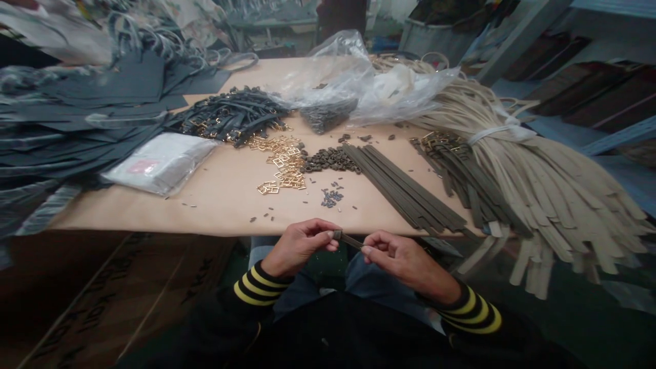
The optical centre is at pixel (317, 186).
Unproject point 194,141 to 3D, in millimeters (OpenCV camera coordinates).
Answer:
(-312, -152, 412)

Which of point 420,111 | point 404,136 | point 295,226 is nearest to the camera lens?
point 295,226

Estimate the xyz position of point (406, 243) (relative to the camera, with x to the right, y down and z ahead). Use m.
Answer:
(0.112, 0.095, 0.206)

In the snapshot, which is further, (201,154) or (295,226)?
(201,154)

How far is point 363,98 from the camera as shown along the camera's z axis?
430mm

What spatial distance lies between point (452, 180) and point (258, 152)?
0.47m

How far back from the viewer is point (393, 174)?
36.9 cm

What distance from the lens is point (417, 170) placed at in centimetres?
37.8

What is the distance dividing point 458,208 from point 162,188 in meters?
0.61

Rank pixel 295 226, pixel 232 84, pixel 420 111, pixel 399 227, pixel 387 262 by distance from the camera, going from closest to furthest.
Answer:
pixel 387 262 < pixel 295 226 < pixel 399 227 < pixel 420 111 < pixel 232 84

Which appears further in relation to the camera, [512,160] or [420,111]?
[420,111]

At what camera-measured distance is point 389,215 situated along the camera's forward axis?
0.31 metres

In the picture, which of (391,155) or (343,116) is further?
(343,116)

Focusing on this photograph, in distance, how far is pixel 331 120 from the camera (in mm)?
462

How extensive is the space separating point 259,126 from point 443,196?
51.8cm

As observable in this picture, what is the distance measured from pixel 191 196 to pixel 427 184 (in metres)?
0.52

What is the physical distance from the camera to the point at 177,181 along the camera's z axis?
1.252ft

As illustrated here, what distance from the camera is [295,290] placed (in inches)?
12.31

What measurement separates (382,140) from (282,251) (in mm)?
432

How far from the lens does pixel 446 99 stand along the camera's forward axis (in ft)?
1.45

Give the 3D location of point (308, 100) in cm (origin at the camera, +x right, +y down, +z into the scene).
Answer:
(-2.3, -29.6, 41.8)

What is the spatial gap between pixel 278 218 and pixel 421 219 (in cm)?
26.8

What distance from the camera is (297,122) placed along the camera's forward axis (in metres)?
0.52
